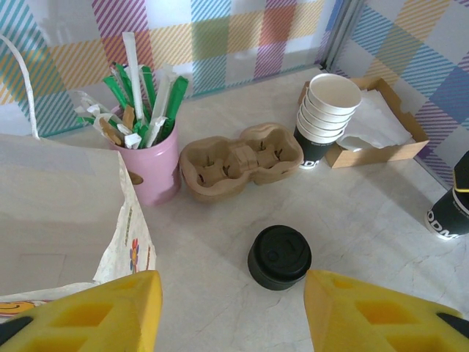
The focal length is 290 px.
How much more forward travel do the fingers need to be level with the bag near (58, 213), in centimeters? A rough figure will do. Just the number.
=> 23
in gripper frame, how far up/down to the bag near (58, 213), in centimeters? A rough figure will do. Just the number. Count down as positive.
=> 12
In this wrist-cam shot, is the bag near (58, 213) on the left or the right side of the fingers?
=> left
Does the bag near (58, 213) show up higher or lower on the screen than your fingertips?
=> higher
